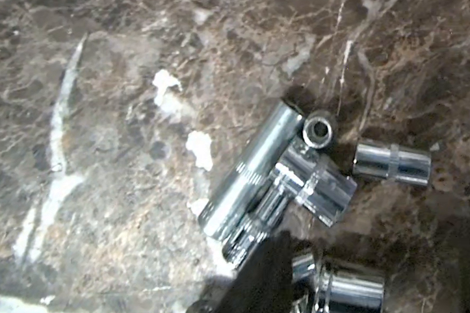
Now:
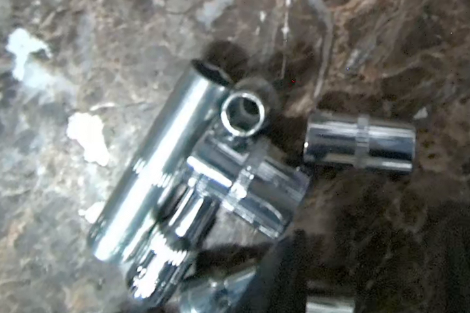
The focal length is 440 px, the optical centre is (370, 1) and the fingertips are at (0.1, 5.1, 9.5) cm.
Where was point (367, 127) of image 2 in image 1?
[397, 152]
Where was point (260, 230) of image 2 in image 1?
[319, 218]
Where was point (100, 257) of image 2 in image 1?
[205, 234]
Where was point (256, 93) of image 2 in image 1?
[326, 118]
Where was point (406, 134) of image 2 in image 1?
[425, 158]
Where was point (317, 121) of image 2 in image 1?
[362, 146]
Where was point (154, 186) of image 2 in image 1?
[249, 183]
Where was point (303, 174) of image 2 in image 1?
[352, 181]
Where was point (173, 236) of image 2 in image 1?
[258, 221]
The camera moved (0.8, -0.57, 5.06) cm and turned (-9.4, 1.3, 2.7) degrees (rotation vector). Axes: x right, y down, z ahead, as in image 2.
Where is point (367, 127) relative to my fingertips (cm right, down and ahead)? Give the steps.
Same point in image 1: (397, 152)
Lens distortion: small, but non-square pixels can throw off triangulation
Estimated depth ≈ 10.5 cm
Right of the camera ≈ -0.1 cm
Down from the camera ≈ 2.8 cm
From the fingertips = (right, down, depth) - fingertips = (-0.1, 2.8, 10.5) - (0.1, 5.1, 9.5) = (-0.2, -2.3, 1.0) cm
Between the fingers? no
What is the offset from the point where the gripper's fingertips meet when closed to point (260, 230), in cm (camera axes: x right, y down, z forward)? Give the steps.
Same point in image 1: (319, 218)
Lens distortion: small
Without the rotation = (319, 218) rotated by (9.4, -1.3, -2.7) degrees = (320, 137)
Parallax in y = 137 - 230 = -93 px
Pixels from centre = 137 - 1 = 136 px
Depth = (focal length * move down - pixels from centre * move ahead) / parallax = (440 * (-0.57) - 136 * 5.06) / (-93) = (-250.8 - 688.16) / (-93) = -938.96 / (-93) = 10.1 cm
Right of the camera ≈ -2.5 cm
Down from the camera ≈ 4.9 cm
From the fingertips = (right, down, depth) - fingertips = (-2.5, 4.9, 10.1) - (0.1, 5.1, 9.5) = (-2.6, -0.2, 0.6) cm
Between the fingers? maybe
